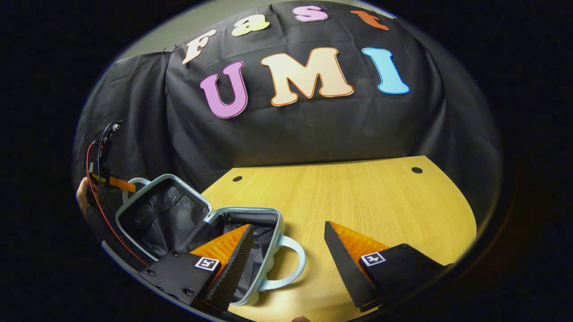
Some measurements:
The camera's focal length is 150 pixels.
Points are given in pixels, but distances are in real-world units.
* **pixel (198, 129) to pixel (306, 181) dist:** 26 inches
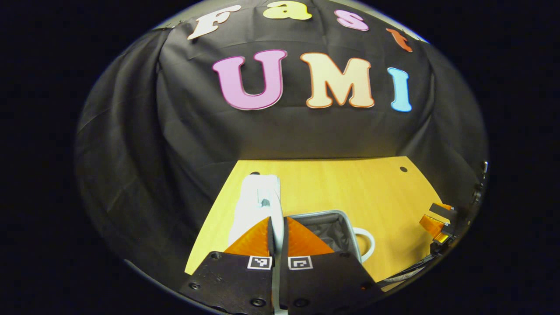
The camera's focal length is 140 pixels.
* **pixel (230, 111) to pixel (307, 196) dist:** 22 inches
